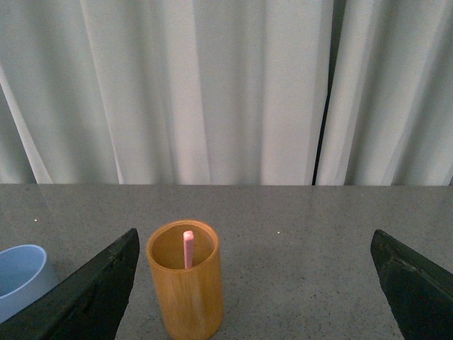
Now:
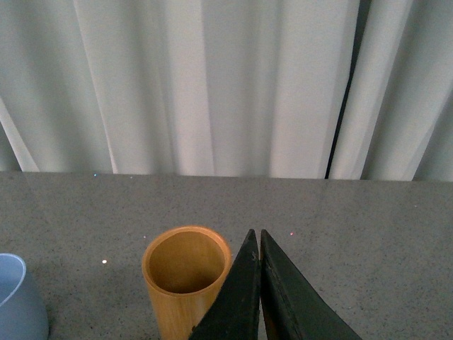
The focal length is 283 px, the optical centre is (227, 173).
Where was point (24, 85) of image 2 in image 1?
[43, 107]
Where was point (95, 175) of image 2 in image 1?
[103, 185]
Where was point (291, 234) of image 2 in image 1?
[278, 232]
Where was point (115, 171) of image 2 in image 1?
[121, 182]
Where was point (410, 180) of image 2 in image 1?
[388, 184]
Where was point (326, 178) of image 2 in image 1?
[313, 185]
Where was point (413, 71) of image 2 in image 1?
[382, 88]
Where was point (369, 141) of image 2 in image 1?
[348, 150]
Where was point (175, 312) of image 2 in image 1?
[173, 284]
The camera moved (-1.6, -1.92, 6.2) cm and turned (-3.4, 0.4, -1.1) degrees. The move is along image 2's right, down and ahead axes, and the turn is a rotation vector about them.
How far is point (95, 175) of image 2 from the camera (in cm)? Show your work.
In image 1: (103, 185)
Lens distortion: small
Without the rotation = (103, 185) rotated by (3.4, -0.4, 1.1) degrees = (101, 166)
Shift in y = 166 − 175 = -9 px, too small to triangulate
Depth by eye ≈ 60.4 cm
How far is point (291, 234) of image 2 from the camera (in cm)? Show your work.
In image 1: (278, 232)
Lens distortion: small
Without the rotation = (278, 232) rotated by (3.4, -0.4, 1.1) degrees = (274, 216)
Shift in y = 216 − 234 = -18 px
Pixels from centre = 216 − 173 = 43 px
Depth = (focal length × move down − pixels from centre × move ahead) / shift = (283 × (-1.92) − 43 × 6.2) / (-18) = (-543.36 − 266.6) / (-18) = -809.96 / (-18) = 45.0 cm
